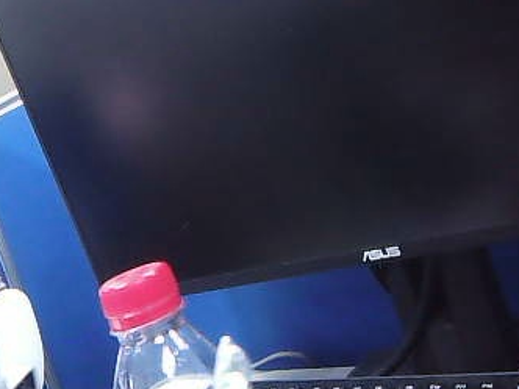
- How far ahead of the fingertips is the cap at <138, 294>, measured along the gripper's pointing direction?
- 12.2 centimetres
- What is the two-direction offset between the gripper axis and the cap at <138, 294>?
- left 0.8 centimetres / down 11.9 centimetres
